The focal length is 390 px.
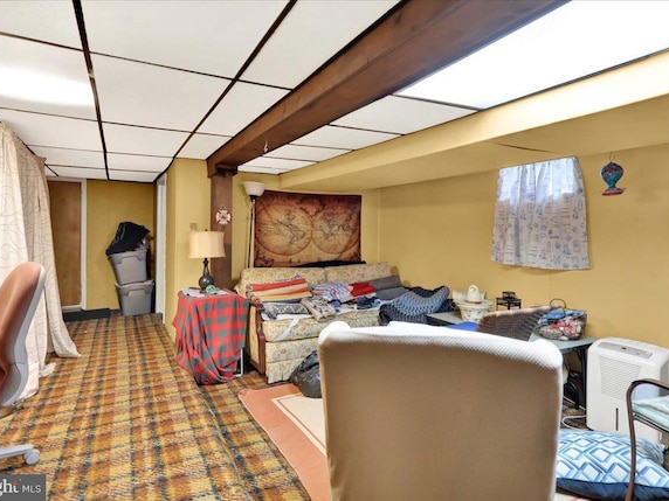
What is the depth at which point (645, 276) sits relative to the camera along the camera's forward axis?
2664 mm

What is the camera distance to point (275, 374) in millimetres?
3413

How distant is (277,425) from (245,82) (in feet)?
7.10

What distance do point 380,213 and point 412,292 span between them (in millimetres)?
1492

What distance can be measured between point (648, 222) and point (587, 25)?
1.93 m

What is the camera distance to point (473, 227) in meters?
3.96

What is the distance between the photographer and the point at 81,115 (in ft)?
8.14

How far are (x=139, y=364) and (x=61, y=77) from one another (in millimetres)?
2616

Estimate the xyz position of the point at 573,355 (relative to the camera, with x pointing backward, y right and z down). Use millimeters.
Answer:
(-3104, 1926, 847)

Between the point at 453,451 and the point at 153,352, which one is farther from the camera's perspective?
the point at 153,352

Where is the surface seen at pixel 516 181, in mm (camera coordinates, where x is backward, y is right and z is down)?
(-3468, 1633, -618)

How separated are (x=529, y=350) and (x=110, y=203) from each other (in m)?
6.34

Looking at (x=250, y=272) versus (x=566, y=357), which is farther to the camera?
(x=250, y=272)

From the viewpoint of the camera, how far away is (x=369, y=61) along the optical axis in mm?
1458

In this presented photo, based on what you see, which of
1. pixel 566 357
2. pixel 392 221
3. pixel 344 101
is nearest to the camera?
pixel 344 101

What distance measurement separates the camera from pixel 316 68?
177 centimetres

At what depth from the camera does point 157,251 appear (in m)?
5.77

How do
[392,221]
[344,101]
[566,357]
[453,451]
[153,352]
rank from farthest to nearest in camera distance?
[392,221] > [153,352] > [566,357] > [344,101] > [453,451]

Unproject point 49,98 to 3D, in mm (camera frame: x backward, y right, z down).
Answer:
(-2183, -1581, -845)

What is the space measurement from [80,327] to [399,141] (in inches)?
183

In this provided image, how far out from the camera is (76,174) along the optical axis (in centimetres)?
523

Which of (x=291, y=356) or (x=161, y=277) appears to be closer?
(x=291, y=356)

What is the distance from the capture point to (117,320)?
213 inches
